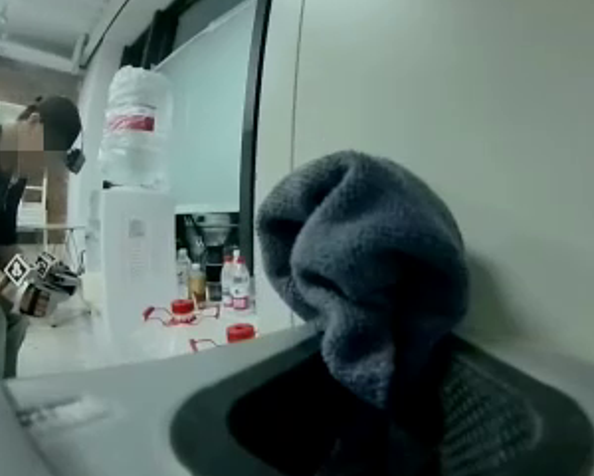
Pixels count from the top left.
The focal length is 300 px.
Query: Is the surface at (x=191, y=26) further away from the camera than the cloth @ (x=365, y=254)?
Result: yes
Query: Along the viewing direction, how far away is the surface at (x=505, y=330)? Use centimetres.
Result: Its depth is about 9.2 cm.
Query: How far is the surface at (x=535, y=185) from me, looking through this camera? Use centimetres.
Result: Depth: 8.0 cm.
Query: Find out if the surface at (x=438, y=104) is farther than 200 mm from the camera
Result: no
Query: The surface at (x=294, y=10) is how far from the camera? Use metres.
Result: I'd say 0.157 m.
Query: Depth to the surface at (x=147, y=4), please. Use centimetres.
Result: I'd estimate 236.9 cm.
